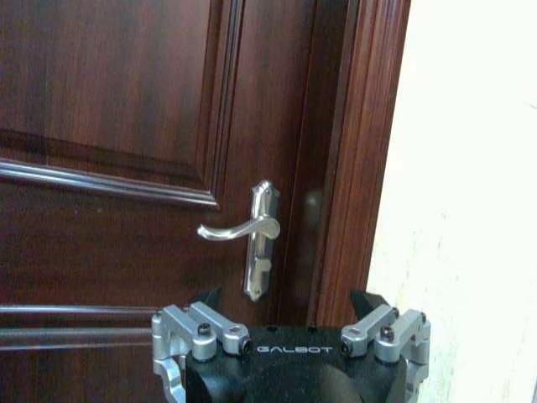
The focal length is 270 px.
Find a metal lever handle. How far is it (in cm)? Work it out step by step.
Pixel: (265, 226)
Endpoints: (197, 230), (279, 227)
Span in the image = √((279 - 197)² + (230 - 227)²) = 82 px
Real span ≈ 11.4 cm
Depth = focal length · real span / span in the image = 270 · 11.4 / 82 = 37.5 cm
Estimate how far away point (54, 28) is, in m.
0.323
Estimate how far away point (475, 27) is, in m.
0.406
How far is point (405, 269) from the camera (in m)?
0.413
